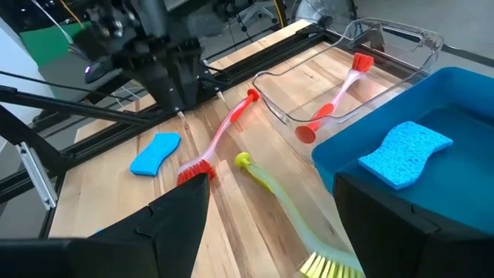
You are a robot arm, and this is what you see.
Query: whats the distance to the blue sponge near (395, 162) from the gripper fingers
Use centimeters.
Result: Approx. 29cm.
